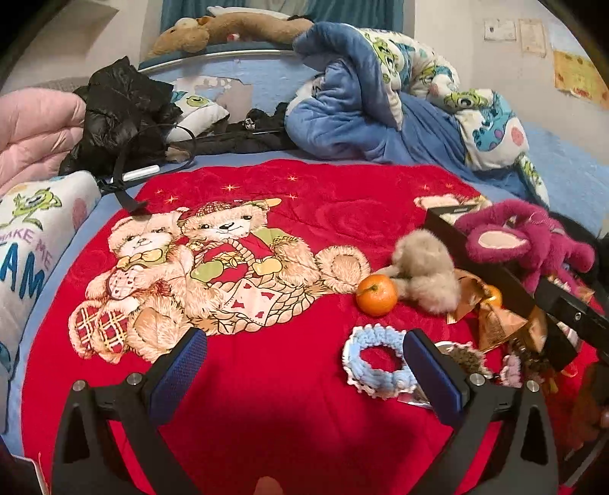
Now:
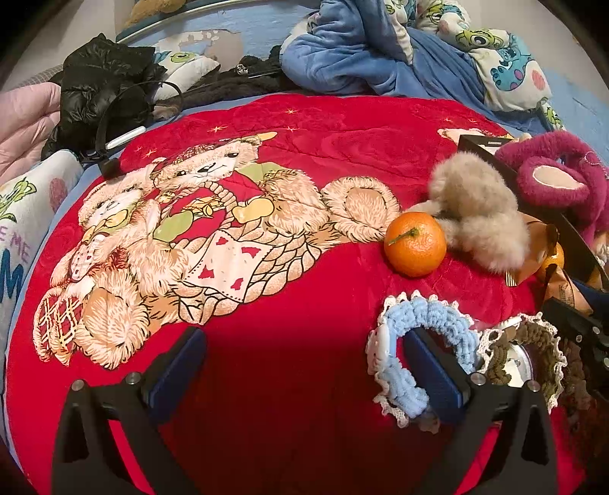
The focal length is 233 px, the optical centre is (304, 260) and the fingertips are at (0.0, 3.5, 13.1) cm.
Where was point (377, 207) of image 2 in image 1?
[354, 270]
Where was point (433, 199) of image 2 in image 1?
[394, 264]
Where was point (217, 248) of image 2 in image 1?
[244, 290]
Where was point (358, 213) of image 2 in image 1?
[340, 274]
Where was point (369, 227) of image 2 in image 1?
[346, 284]
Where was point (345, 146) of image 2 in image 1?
[334, 217]
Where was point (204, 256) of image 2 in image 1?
[234, 294]
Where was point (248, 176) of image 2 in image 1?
[261, 238]
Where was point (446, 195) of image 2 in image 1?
[402, 262]
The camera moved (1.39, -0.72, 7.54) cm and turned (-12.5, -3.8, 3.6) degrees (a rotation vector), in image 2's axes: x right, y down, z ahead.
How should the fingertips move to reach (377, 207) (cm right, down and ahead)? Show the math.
Same point in image 1: (354, 270)
Lens distortion: small
Corrected for the turn = (354, 270) rotated by (12.5, 3.8, -3.6) degrees = (370, 215)
Shift in y = 215 − 207 = 8 px, too small to triangulate
Depth ≈ 17.0 cm
Right of the camera ≈ 5.6 cm
Down from the camera ≈ -4.1 cm
From the fingertips = (right, down, depth) − fingertips = (5.6, -4.1, 17.0) − (0.0, 3.5, 13.1) = (5.6, -7.6, 3.9) cm
Would closing now pinch that exact spot? no
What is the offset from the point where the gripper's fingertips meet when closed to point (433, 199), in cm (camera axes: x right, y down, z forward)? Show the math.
Same point in image 1: (394, 264)
Lens distortion: too large to triangulate
Depth ≈ 15.2 cm
Right of the camera ≈ 9.7 cm
Down from the camera ≈ -4.5 cm
From the fingertips = (right, down, depth) − fingertips = (9.7, -4.5, 15.2) − (0.0, 3.5, 13.1) = (9.7, -8.0, 2.1) cm
Would closing now pinch that exact spot? no
